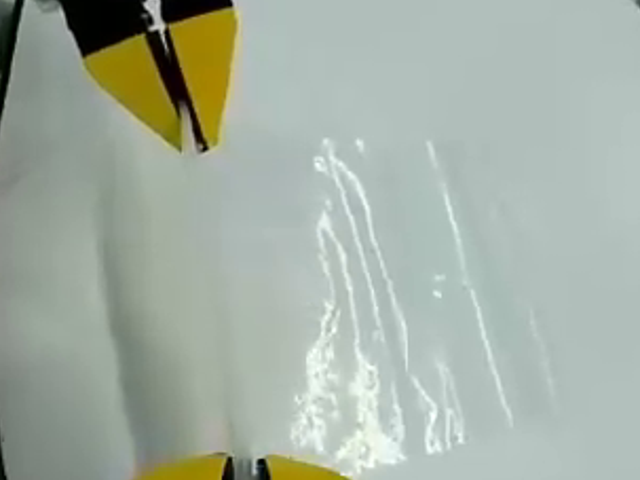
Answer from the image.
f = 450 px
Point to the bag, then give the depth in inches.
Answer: (377, 322), 8 inches
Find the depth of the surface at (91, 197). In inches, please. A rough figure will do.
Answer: 8 inches
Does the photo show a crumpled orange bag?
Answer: nope
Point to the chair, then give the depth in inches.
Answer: no chair visible
